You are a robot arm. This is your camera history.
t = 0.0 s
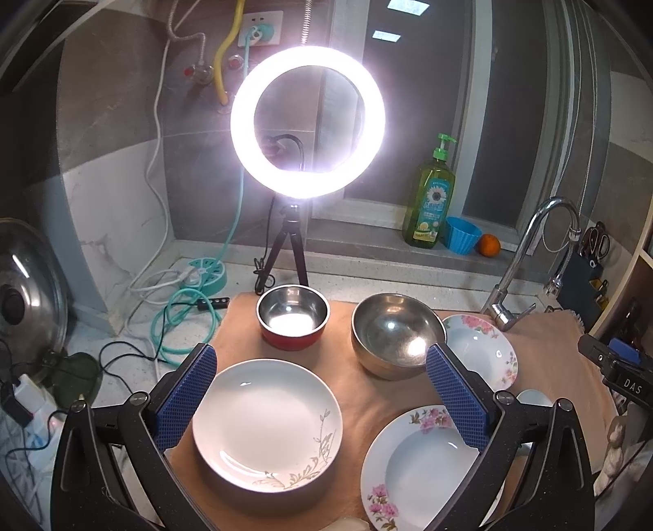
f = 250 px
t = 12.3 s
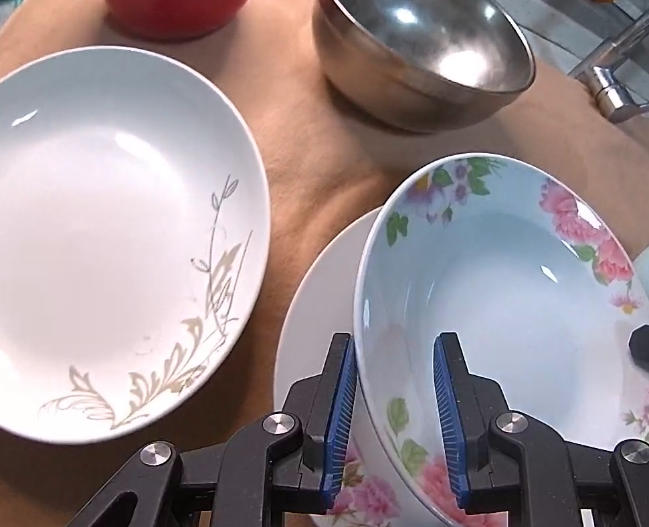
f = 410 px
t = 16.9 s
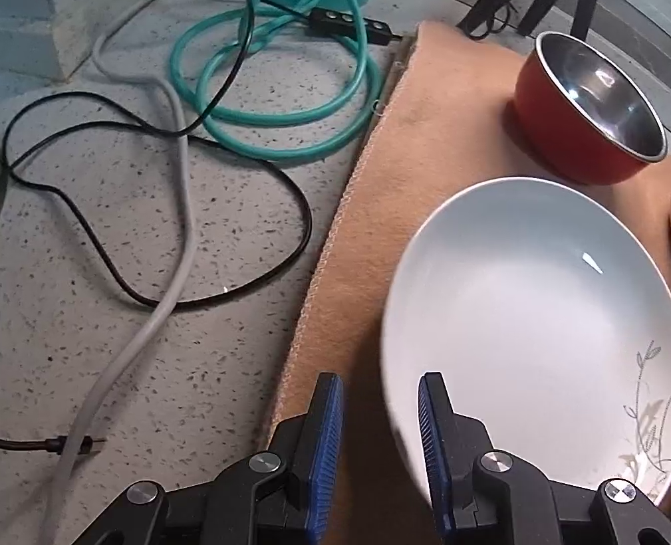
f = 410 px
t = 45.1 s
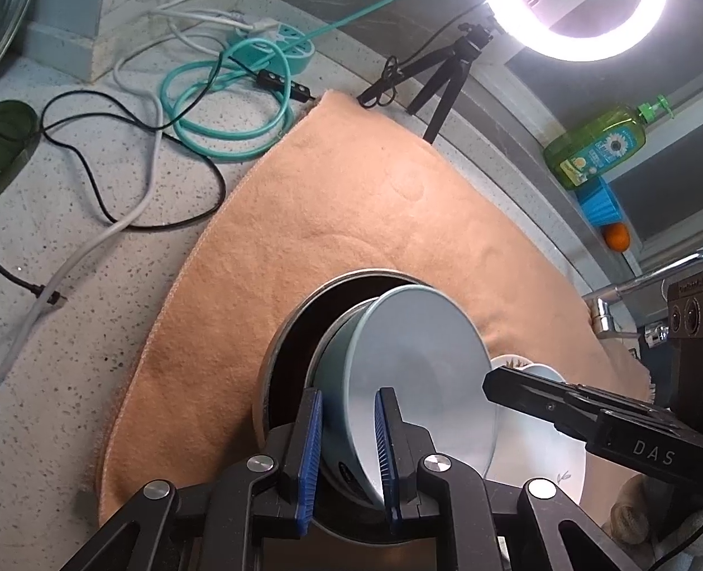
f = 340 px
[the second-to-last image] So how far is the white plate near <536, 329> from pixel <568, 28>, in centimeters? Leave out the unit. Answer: 38.0
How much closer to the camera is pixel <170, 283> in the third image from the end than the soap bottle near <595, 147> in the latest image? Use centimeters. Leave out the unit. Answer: 27.4
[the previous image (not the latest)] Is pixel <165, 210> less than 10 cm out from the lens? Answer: No
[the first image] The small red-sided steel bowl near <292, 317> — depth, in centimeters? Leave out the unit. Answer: 40.4
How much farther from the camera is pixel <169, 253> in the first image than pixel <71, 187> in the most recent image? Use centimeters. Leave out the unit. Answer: 36.1
